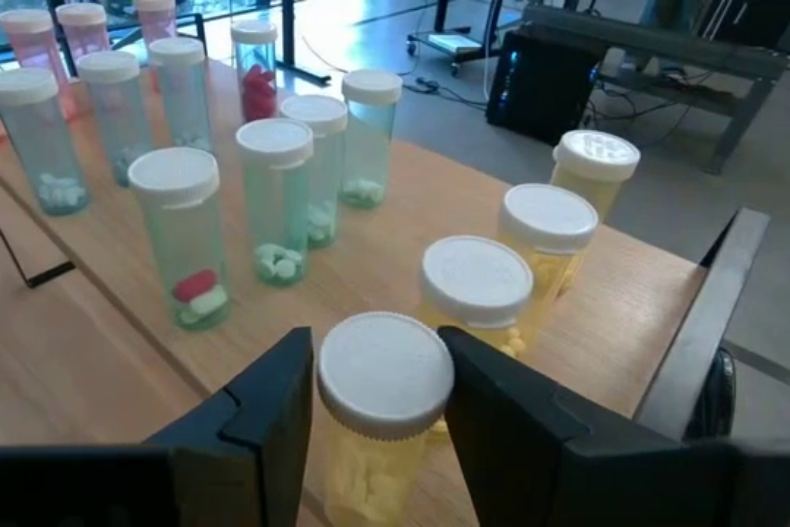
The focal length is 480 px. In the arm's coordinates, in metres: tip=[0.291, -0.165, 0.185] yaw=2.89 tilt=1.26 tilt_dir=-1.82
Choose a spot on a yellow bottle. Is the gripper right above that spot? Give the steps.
Yellow bottle: pixel (385, 384)
Where the gripper would land: (383, 344)
Error right in the picture ~ -0.002 m
Error up in the picture ~ -0.020 m
Picture right, in the arm's axes = (cos(yaw), sin(yaw)) = (cos(2.89), sin(2.89)) = (-0.969, 0.249)
Picture up, in the arm's axes = (-sin(yaw), cos(yaw)) = (-0.249, -0.969)
Move = error right * picture right + error up * picture up = -0.002 * (-0.969, 0.249) + (-0.020) * (-0.249, -0.969) = (0.007, 0.019) m
Target = tip + move = (0.291, -0.165) + (0.007, 0.019) = (0.298, -0.146) m
Length of the move = sqrt(0.007**2 + 0.019**2) = 0.02025 m
Lined up (within 0.02 m)? 0.02025 >= 0.02, so no
